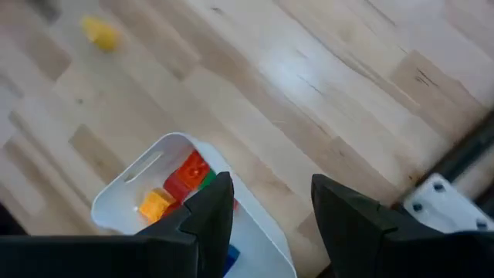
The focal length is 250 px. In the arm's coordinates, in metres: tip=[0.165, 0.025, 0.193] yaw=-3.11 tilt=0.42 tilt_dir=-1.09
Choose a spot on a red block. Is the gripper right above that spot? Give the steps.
Red block: at (179, 190)
Where the gripper would land: (292, 159)
Offset right in the image ~ -0.136 m
Offset up in the image ~ -0.040 m
Image right, in the arm's axes = (cos(yaw), sin(yaw)) = (cos(-3.11), sin(-3.11)) = (-1.000, -0.032)
Image up, in the arm's axes = (-sin(yaw), cos(yaw)) = (0.032, -1.000)
Move = offset right * image right + offset up * image up = -0.136 * (-1.000, -0.032) + (-0.040) * (0.032, -1.000) = (0.135, 0.044) m
New position = tip + move = (0.165, 0.025) + (0.135, 0.044) = (0.300, 0.069) m
Distance to move = sqrt(0.135**2 + 0.044**2) = 0.142 m
Lined up (within 0.02 m)? 0.142 >= 0.02, so no
